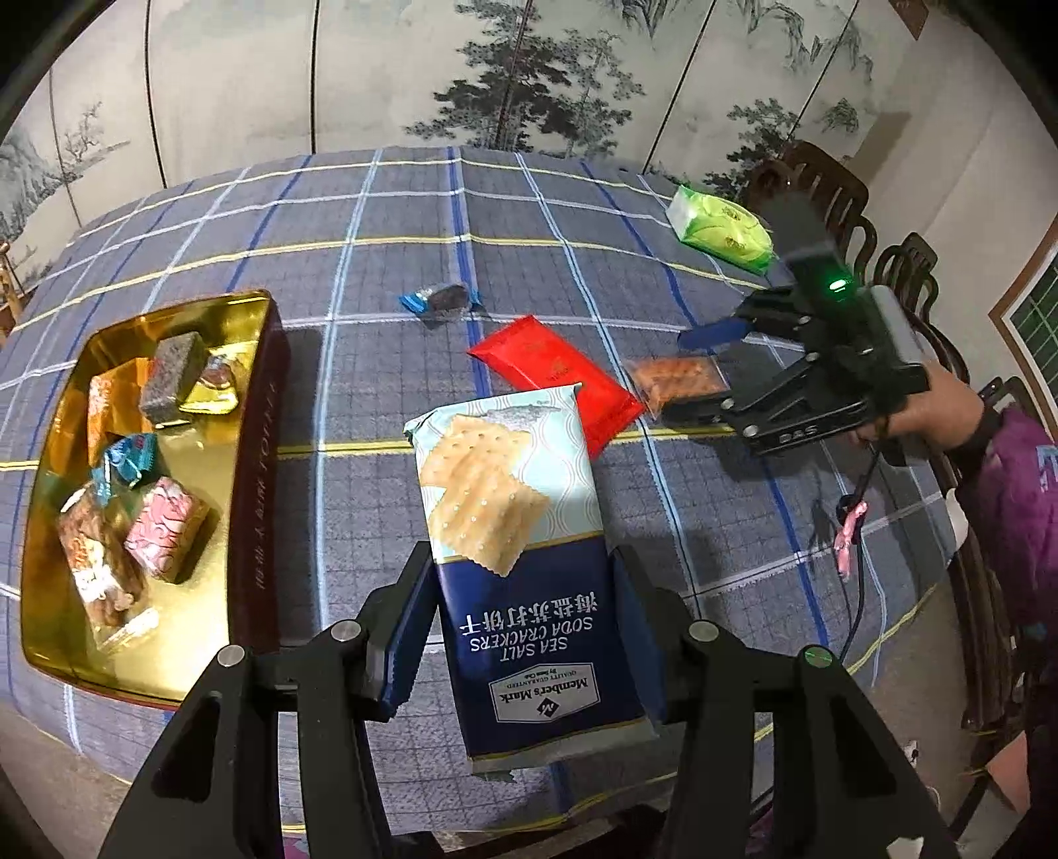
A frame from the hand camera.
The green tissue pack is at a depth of 16.1in.
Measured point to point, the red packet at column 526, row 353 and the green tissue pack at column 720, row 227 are 13.8in apart.
